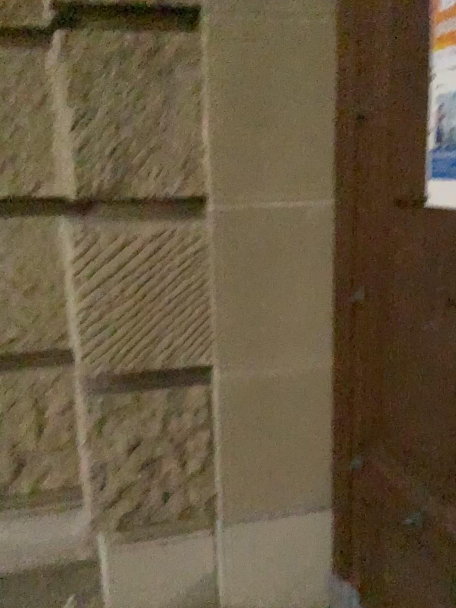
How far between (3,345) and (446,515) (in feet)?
4.89

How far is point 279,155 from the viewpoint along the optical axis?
2.07 metres

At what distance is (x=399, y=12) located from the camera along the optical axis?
1.78 m

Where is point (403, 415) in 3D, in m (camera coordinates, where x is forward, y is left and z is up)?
(1.91, -0.48, -0.30)

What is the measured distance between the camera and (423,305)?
5.82 ft

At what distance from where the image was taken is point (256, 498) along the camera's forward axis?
2274 mm

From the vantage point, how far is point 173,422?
219 cm

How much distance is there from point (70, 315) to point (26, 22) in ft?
3.02

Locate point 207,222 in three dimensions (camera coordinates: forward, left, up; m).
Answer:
(2.08, 0.06, 0.24)

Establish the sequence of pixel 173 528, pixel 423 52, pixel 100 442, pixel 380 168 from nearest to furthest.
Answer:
pixel 423 52, pixel 380 168, pixel 100 442, pixel 173 528

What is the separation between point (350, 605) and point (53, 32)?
6.77 feet

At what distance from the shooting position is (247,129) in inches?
80.2

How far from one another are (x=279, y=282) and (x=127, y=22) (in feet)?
2.78

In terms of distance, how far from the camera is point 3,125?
7.38 ft

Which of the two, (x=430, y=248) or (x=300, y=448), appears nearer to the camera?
(x=430, y=248)

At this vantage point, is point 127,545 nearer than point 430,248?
No

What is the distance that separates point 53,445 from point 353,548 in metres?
1.09

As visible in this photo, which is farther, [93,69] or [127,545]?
[127,545]

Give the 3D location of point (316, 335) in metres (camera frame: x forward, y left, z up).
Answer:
(2.21, -0.28, -0.10)

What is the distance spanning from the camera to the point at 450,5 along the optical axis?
1554mm

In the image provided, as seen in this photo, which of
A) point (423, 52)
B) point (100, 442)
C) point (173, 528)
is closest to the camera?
point (423, 52)

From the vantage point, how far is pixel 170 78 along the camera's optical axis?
2.01 m

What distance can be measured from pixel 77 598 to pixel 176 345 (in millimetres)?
1022
